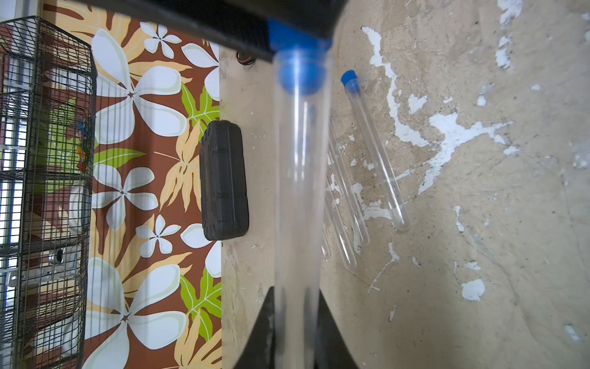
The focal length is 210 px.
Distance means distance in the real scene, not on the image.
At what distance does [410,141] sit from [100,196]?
2.034ft

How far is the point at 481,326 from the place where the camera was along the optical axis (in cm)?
14.4

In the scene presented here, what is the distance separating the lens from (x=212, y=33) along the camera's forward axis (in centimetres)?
4.8

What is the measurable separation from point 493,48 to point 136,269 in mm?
690

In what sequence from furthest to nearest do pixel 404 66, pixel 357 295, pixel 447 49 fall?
pixel 357 295, pixel 404 66, pixel 447 49

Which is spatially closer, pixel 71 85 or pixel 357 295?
pixel 357 295

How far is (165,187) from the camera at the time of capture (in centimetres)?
55.0

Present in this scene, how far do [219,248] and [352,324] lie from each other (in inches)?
19.02

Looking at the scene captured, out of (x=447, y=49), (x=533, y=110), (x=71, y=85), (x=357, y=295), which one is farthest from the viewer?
(x=71, y=85)

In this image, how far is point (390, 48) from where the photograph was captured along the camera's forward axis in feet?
0.655

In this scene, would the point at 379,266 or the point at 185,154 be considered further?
the point at 185,154

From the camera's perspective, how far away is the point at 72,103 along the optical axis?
431 mm

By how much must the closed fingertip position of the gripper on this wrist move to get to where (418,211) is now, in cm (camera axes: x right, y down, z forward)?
(10.7, -2.7, 8.2)

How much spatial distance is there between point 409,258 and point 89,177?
569 mm

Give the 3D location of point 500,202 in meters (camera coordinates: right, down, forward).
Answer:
(0.137, 0.013, 0.137)

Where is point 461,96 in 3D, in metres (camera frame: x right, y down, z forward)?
(0.126, -0.060, 0.155)

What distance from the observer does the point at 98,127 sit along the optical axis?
479mm

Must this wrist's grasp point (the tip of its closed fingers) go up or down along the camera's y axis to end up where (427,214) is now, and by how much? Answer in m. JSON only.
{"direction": "up", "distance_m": 0.025}

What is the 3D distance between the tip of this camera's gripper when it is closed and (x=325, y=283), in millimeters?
186

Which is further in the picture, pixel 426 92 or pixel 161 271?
pixel 161 271

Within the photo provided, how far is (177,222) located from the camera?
560mm

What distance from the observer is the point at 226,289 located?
556mm

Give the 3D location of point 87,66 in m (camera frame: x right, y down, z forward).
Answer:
(-0.453, -0.236, 0.452)

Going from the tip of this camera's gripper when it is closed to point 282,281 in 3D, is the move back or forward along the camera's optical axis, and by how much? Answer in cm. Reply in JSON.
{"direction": "back", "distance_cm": 2.8}

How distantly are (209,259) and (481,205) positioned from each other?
2.037 ft

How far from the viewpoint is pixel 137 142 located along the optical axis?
52.3 centimetres

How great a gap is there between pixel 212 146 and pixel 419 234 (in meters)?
0.408
